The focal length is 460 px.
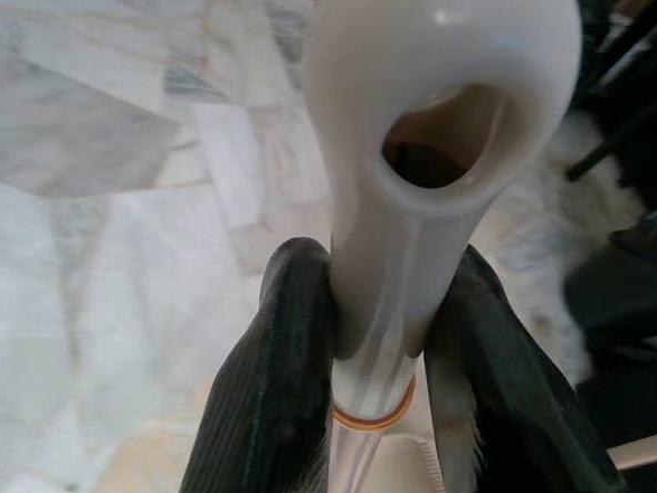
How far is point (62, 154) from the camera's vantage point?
0.907 meters

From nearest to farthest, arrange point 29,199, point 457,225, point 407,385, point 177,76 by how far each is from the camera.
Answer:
point 457,225, point 407,385, point 29,199, point 177,76

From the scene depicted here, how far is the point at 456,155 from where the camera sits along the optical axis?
0.214 ft

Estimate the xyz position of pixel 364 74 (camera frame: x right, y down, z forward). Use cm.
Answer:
(0.6, -2.8, 7.4)

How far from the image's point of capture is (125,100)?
3.343 ft

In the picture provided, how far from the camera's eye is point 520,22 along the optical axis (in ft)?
0.228

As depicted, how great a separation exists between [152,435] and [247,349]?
76.4 cm

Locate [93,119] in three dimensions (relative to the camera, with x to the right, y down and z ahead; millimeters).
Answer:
(-492, -267, 968)

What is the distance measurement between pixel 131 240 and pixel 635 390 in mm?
1046

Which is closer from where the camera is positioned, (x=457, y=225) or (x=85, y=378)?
(x=457, y=225)

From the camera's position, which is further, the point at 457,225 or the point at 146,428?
the point at 146,428

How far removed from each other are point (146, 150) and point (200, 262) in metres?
0.281

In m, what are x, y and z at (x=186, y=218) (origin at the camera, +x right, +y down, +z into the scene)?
(-0.286, -0.056, 0.926)

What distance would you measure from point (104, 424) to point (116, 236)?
0.337 m

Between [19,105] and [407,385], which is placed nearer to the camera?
[407,385]

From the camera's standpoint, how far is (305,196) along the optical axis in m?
1.057

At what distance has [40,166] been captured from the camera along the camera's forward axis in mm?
884

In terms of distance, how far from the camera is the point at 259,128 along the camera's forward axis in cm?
111.6

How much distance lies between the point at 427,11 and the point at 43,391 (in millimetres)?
823

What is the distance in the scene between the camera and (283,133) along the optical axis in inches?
44.64

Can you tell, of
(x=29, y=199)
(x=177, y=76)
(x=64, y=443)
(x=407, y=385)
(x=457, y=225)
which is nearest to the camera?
(x=457, y=225)

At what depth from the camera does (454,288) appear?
7.6 cm

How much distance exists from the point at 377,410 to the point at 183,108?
42.27 inches
